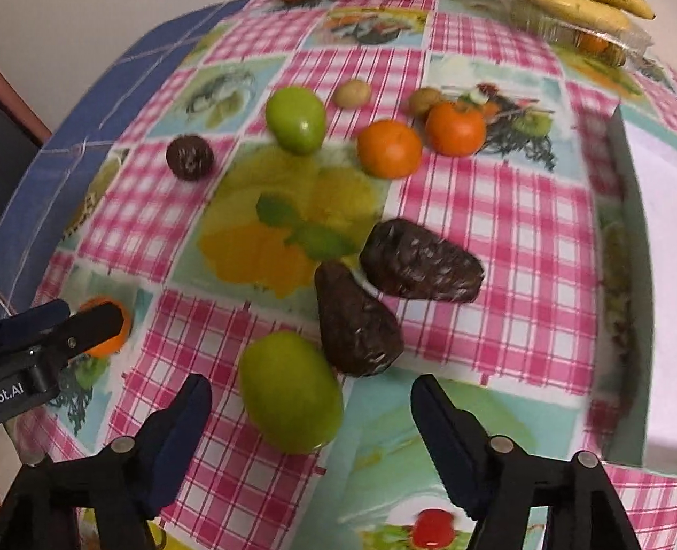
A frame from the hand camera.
How far does the camera sit from pixel column 349, row 319? A rough figure will do.
=> Approximately 12 centimetres.
Range to pixel column 340, row 200? A rough figure will do.
=> Looks like 18 centimetres.
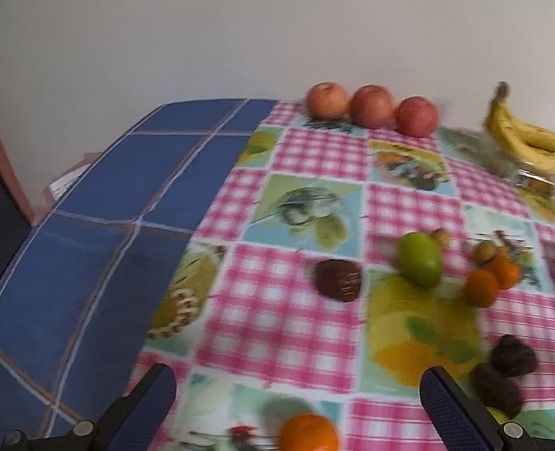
How far does the camera sit from pixel column 99, row 338? A rough figure will do.
=> Approximately 21 centimetres.
Range to pixel column 422, row 75? A rough figure will do.
=> Looks like 45 centimetres.
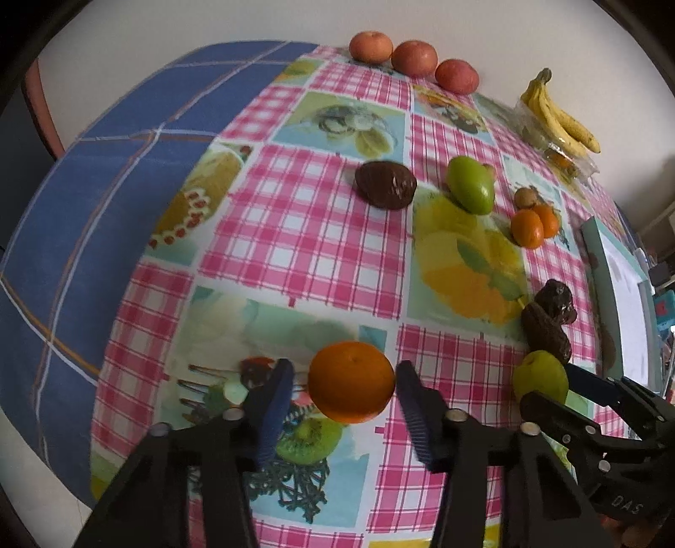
How far does the camera sit from pixel column 440, row 412? A rough figure will do.
=> Approximately 8 centimetres.
Range to pixel column 522, row 235? A rough figure will do.
=> Looks like 18 centimetres.
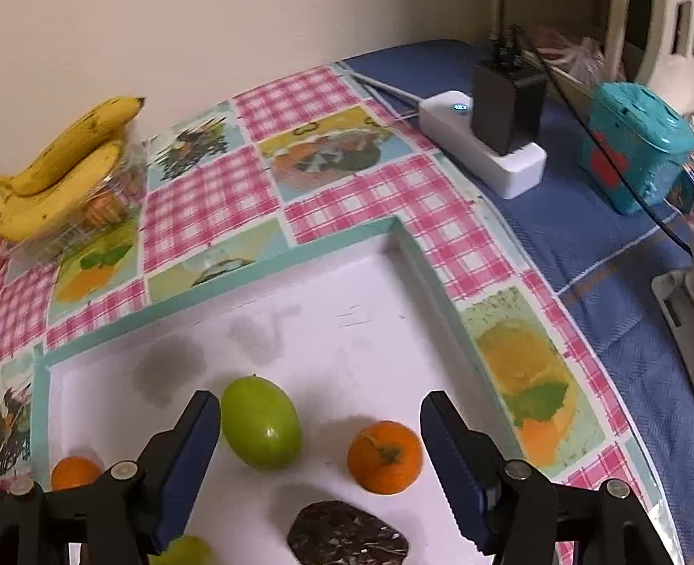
How far does the camera sit from pixel column 384, row 344? A rough figure will do.
=> Approximately 21 centimetres.
Range to pixel column 151, row 286? A rough figure will do.
=> Looks like 26 centimetres.
